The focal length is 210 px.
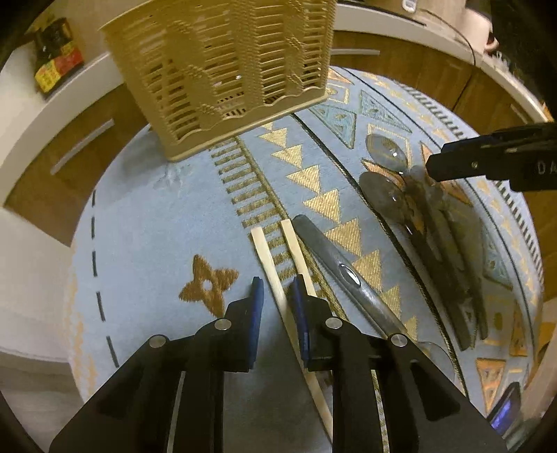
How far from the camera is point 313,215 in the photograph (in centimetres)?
14.6

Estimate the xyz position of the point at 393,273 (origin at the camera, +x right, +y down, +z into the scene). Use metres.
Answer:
(0.077, 0.028, 0.126)

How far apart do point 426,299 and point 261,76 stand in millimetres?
209

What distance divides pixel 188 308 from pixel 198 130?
14.2 cm

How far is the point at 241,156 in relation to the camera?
0.17 metres

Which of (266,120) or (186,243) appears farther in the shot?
(266,120)

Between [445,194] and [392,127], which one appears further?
[392,127]

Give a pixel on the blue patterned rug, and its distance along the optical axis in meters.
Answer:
(146,244), 0.144 meters

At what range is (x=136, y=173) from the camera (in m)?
0.17

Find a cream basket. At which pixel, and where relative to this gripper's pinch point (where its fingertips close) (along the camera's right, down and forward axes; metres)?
[222,66], offset (-0.040, -0.155, -0.012)

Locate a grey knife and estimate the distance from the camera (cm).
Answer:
(334,258), 13.3 cm

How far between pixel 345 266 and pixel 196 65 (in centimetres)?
17.1

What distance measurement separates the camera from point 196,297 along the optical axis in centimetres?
12.7

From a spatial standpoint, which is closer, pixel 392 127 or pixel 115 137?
pixel 392 127

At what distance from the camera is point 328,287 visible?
0.413 ft

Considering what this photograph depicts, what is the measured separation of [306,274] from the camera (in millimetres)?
128

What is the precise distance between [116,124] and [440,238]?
0.39m

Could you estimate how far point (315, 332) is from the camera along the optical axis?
0.07m

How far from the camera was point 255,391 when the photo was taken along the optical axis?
4.01 inches

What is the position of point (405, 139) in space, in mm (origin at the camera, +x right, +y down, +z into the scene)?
(128, -92, 175)
